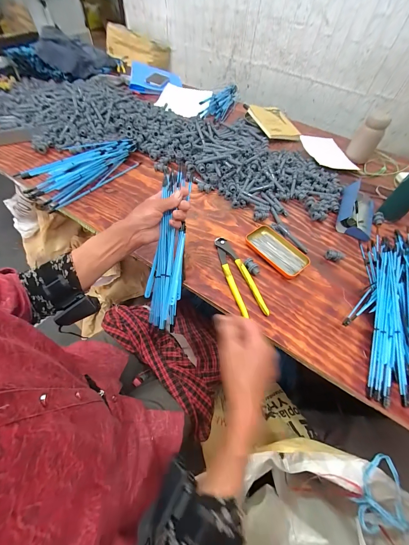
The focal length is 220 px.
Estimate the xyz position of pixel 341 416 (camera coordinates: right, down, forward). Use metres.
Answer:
(0.517, 0.544, 0.850)

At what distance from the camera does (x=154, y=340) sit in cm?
59.7

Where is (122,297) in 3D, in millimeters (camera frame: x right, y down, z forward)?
(-331, 100, 908)

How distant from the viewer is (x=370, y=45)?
55.32 inches

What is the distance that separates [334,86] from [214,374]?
7.043ft

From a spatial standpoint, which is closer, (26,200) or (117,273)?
(117,273)

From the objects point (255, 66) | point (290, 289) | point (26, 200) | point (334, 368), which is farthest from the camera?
point (255, 66)

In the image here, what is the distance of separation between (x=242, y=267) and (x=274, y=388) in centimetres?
57.3

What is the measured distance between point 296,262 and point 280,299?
0.113 meters

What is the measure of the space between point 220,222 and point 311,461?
1.761 ft

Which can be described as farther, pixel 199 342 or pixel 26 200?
pixel 26 200

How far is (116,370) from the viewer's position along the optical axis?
56.0 centimetres

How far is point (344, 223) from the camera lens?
24.15 inches

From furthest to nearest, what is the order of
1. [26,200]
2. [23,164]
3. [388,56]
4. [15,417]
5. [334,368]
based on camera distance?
[388,56]
[26,200]
[23,164]
[334,368]
[15,417]

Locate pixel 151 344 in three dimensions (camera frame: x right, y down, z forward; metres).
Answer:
(-0.137, 0.186, 0.581)

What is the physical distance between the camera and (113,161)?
2.286ft

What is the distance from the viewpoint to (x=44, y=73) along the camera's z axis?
1130 millimetres

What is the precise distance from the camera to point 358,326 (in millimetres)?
445

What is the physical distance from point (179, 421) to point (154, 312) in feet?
0.833

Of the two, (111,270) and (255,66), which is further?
(255,66)

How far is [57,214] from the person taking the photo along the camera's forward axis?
2.842ft

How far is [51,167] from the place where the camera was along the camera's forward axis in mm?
592

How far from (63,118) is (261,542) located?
131.6 cm
